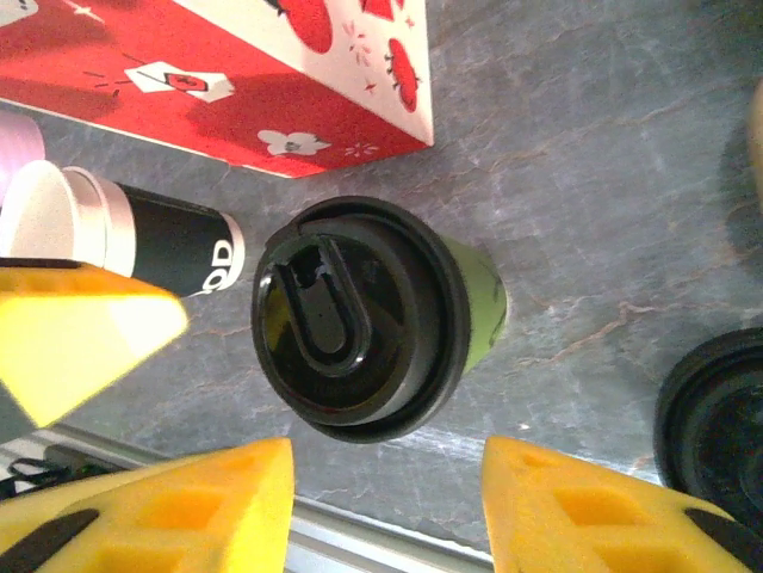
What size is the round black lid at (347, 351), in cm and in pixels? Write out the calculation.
Real size ≈ 6.8 cm
Edge pixels: (340, 220), (352, 424)
Apparent size = sqrt((352 - 340)^2 + (424 - 220)^2) = 204 px
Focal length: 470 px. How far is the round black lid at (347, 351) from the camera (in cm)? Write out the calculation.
Depth = focal length * real size / apparent size = 470 * 6.8 / 204 = 15.7 cm
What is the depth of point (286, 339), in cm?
17.1
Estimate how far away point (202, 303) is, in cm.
37.7
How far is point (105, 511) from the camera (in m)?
0.064
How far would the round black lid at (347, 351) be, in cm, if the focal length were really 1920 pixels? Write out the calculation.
Depth = focal length * real size / apparent size = 1920 * 6.8 / 204 = 64.0 cm
